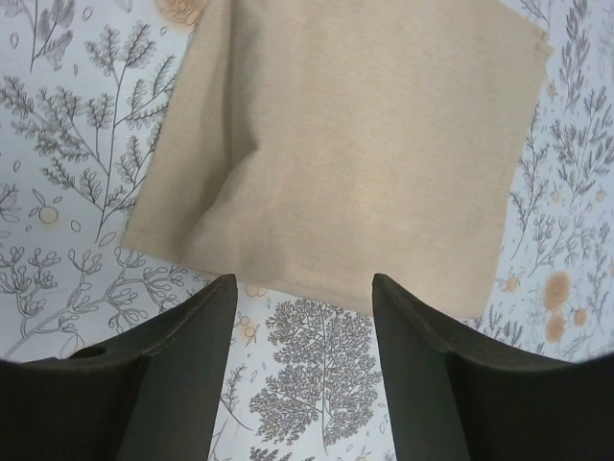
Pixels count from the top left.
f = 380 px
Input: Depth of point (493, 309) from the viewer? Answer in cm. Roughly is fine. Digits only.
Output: 34
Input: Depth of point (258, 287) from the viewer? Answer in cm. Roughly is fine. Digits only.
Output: 25
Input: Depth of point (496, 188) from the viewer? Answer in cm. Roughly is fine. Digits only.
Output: 32
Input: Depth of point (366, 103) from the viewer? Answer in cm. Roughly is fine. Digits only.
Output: 26
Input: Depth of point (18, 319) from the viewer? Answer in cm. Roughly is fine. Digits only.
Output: 20
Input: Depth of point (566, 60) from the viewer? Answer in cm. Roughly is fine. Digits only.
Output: 33
